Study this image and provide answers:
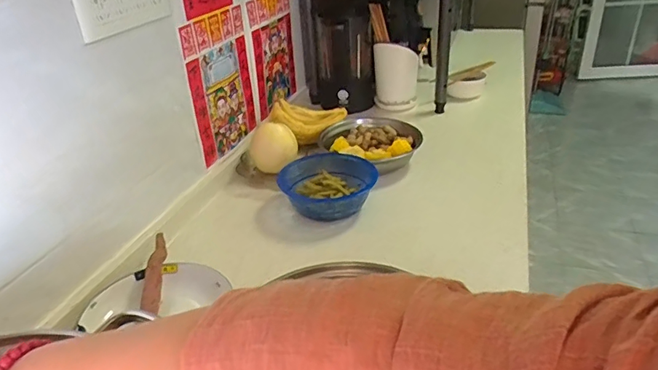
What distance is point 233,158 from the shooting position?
103.6 cm

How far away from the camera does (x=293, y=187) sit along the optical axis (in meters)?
0.94

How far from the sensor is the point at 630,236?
210.3 cm

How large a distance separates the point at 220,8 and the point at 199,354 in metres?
0.86

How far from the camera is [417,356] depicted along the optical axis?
0.17 metres

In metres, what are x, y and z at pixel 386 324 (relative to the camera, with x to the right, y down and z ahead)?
(0.022, 0.054, 0.192)

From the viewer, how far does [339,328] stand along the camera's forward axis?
194 mm

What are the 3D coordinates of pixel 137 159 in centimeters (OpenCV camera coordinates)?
(-30.3, -4.0, 77.5)

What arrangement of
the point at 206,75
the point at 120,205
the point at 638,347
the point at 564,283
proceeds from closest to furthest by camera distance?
the point at 638,347
the point at 120,205
the point at 206,75
the point at 564,283

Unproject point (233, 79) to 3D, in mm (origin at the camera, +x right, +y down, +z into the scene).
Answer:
(-196, -217, 1009)

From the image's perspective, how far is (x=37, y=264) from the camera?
0.62 metres

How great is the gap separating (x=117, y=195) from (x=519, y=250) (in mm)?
622

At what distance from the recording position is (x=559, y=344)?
152 millimetres

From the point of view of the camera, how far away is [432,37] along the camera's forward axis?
1423 mm

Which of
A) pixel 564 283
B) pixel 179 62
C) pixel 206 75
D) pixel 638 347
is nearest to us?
pixel 638 347

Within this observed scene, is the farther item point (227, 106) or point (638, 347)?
point (227, 106)

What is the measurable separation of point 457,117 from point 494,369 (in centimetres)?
109.9

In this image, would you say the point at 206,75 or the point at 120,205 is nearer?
the point at 120,205

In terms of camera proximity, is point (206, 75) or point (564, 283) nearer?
point (206, 75)

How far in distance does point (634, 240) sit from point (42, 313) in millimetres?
2199

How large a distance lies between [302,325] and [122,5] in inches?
25.30

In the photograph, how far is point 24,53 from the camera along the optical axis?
568mm

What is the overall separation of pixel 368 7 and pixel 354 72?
16.6 centimetres
